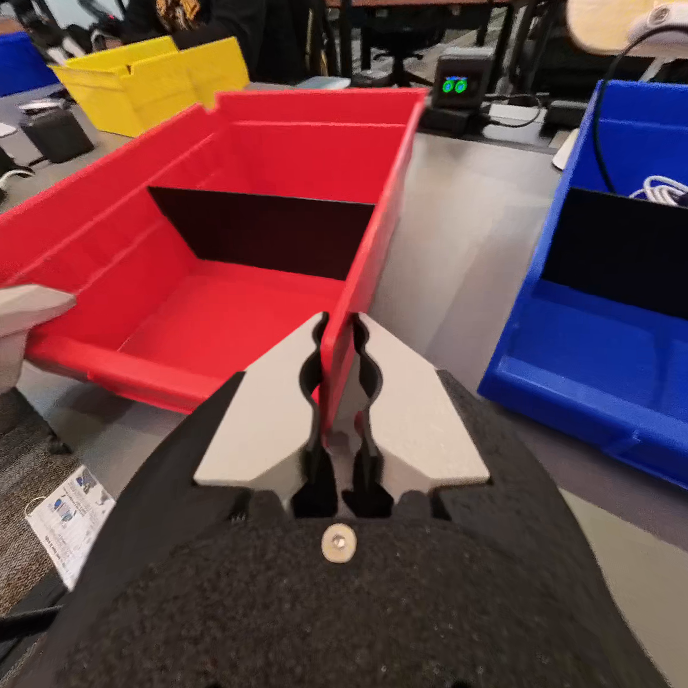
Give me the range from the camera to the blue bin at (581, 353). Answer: Approximately 0.205 metres.
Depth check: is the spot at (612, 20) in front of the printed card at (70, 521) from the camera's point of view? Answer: yes
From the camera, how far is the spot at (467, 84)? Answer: It's roughly 0.418 metres from the lens.
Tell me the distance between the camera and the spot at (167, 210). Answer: I'd say 0.250 metres.
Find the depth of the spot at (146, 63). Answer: Depth: 0.489 metres.
